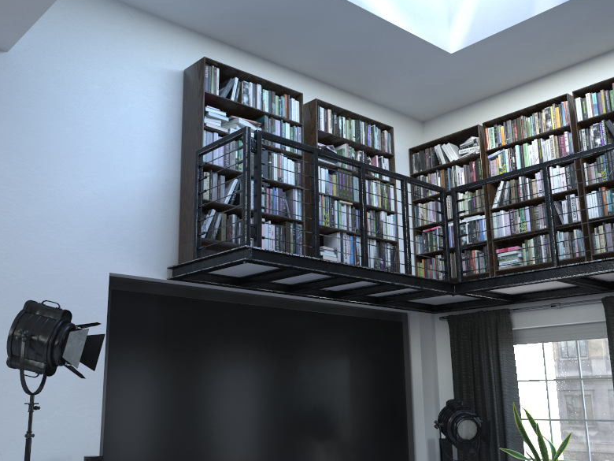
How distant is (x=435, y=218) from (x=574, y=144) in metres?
1.53

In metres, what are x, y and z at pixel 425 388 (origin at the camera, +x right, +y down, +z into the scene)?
(1.16, 1.54, 6.89)

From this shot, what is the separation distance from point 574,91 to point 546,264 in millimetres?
1505

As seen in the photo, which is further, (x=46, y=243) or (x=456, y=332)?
(x=456, y=332)

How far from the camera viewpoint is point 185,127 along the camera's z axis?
5.42 metres

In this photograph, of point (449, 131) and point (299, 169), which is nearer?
point (299, 169)

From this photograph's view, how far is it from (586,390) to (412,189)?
2.53 m

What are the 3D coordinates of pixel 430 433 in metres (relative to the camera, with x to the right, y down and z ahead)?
(1.19, 1.96, 6.80)

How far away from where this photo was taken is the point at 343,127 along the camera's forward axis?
6.41 metres

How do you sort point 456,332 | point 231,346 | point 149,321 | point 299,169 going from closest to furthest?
point 149,321 → point 231,346 → point 299,169 → point 456,332

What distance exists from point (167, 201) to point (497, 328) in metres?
3.30

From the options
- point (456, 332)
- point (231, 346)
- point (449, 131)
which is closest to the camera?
point (231, 346)

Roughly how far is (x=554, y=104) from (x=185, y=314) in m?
3.71

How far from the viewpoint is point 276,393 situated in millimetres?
5761

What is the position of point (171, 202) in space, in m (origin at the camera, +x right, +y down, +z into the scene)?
(-1.03, -0.22, 5.27)

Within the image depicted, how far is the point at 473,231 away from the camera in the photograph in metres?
6.68

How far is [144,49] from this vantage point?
5365 mm

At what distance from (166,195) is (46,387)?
1.65 m

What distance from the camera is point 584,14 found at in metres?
5.65

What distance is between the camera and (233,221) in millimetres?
5302

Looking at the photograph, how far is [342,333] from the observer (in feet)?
21.1

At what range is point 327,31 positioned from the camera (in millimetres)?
5791

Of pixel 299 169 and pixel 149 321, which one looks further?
pixel 299 169
